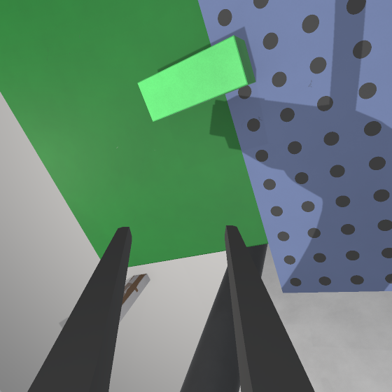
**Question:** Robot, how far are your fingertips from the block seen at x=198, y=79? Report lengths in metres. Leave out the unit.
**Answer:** 0.116

